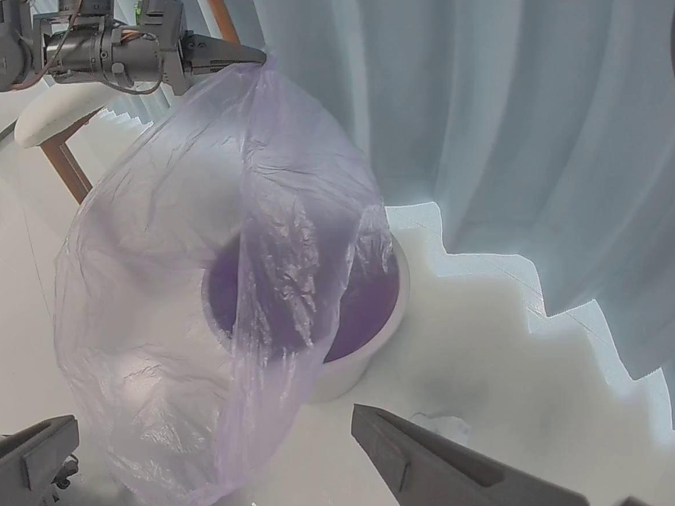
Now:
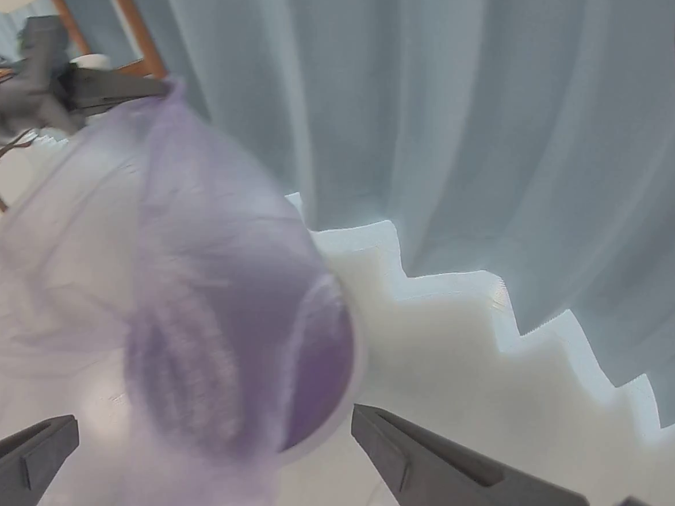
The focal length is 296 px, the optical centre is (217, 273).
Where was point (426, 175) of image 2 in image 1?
[470, 158]
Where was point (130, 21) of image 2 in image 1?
[210, 3]
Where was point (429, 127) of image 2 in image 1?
[474, 116]
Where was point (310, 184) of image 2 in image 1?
[368, 162]
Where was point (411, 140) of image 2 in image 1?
[459, 127]
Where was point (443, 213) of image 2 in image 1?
[483, 194]
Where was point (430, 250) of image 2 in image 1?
[469, 229]
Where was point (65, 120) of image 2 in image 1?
[180, 76]
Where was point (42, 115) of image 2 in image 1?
[163, 70]
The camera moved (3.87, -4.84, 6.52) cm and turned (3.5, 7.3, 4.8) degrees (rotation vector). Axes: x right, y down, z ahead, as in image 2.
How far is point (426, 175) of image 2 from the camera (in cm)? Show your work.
Match in image 1: (470, 158)
Lens distortion: too large to triangulate
Depth ≈ 35.1 cm
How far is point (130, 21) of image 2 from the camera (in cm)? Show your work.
Match in image 1: (210, 3)
Lens distortion: too large to triangulate
Depth ≈ 42.9 cm
